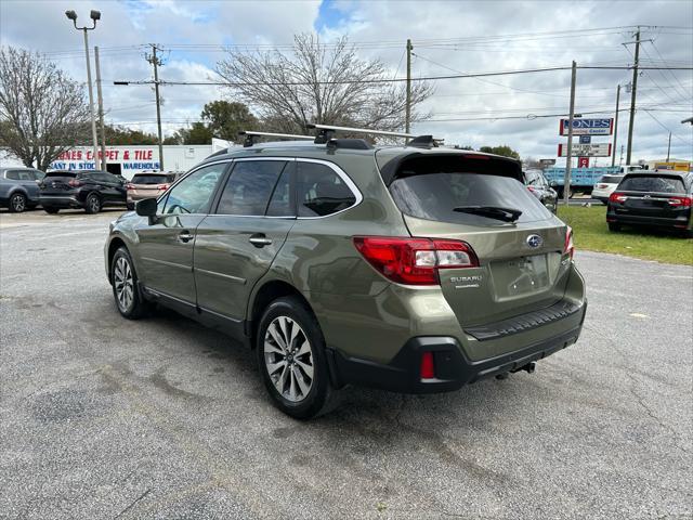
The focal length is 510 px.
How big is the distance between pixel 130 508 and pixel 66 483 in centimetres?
43

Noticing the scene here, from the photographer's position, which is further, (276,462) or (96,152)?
(96,152)

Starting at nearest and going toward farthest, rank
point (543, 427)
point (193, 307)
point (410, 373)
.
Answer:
point (410, 373) → point (543, 427) → point (193, 307)

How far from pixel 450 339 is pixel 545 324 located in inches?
32.5

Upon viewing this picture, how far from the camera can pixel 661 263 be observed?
9461mm

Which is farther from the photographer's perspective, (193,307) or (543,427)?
(193,307)

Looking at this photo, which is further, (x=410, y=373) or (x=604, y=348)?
(x=604, y=348)

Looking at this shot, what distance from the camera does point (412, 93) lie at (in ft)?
84.3

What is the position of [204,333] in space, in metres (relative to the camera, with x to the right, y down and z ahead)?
(-1.39, 0.71, 4.98)

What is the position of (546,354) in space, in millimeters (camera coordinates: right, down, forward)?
(1222, 580, 3115)

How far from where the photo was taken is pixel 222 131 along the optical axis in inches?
2719

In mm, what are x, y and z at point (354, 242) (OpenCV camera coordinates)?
(44, -96, 2748)

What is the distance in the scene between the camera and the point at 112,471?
264cm

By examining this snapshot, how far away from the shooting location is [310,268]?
297 cm

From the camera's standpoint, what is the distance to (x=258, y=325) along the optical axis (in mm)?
3527

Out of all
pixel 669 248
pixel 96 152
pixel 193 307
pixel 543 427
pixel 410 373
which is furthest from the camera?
pixel 96 152

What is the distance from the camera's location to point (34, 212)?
2047 cm

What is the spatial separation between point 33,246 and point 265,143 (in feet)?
30.2

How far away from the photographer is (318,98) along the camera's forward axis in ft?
78.9

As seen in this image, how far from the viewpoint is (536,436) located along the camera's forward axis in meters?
3.09

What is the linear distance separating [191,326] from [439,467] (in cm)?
326

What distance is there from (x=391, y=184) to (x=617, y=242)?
11.0 meters

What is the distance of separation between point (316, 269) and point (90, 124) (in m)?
34.7
